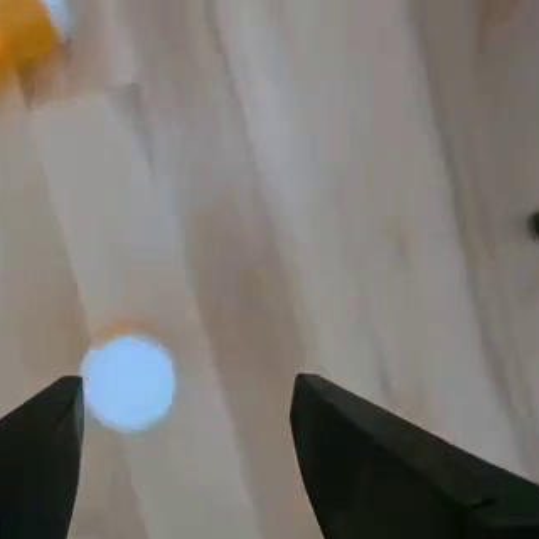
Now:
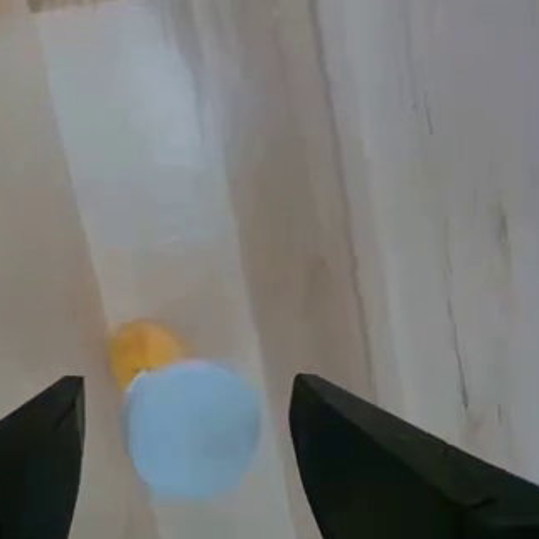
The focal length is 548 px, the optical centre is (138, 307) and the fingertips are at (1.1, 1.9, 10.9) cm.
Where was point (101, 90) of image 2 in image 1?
[80, 160]
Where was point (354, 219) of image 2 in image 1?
[280, 246]
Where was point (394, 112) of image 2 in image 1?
[304, 166]
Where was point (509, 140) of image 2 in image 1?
[399, 180]
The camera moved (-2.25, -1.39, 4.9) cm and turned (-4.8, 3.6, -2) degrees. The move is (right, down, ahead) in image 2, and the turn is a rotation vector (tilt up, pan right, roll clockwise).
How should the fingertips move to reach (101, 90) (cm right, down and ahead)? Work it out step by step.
Same point in image 1: (80, 160)
Lens distortion: small
Without the rotation = (80, 160) rotated by (4.8, -3.6, 2) degrees = (49, 105)
Disparity in x = 49 − 101 = -52 px
Pixels from centre = 49 − 138 = -89 px
Depth = (focal length × move right − pixels from centre × move ahead) ÷ disparity = (548 × (-2.25) − (-89) × 4.9) ÷ (-52) = (-1233 − (-436.1)) ÷ (-52) = -796.9 ÷ (-52) = 15.3 cm
Right of the camera = (x − centre x) × depth ÷ focal length = (101 − 138) × 15.3 ÷ 548 = -1.0 cm
Down from the camera = (y − centre y) × depth ÷ focal length = (90 − 307) × 15.3 ÷ 548 = -6.1 cm
From the fingertips = (right, down, depth) − fingertips = (-1.0, -6.1, 15.3) − (1.1, 1.9, 10.9) = (-2.1, -8.0, 4.4) cm
Would closing now pinch that exact spot? no
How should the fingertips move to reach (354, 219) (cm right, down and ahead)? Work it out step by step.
Same point in image 1: (280, 246)
Lens distortion: small
Without the rotation = (280, 246) rotated by (4.8, -3.6, 2) degrees = (248, 205)
Disparity in x = 248 − 354 = -106 px
Pixels from centre = 248 − 138 = 110 px
Depth = (focal length × move right − pixels from centre × move ahead) ÷ disparity = (548 × (-2.25) − 110 × 4.9) ÷ (-106) = (-1233 − 539) ÷ (-106) = -1772 ÷ (-106) = 16.7 cm
Right of the camera = (x − centre x) × depth ÷ focal length = (354 − 138) × 16.7 ÷ 548 = 6.6 cm
Down from the camera = (y − centre y) × depth ÷ focal length = (219 − 307) × 16.7 ÷ 548 = -2.7 cm
From the fingertips = (right, down, depth) − fingertips = (6.6, -2.7, 16.7) − (1.1, 1.9, 10.9) = (5.5, -4.6, 5.8) cm
Would closing now pinch that exact spot? no
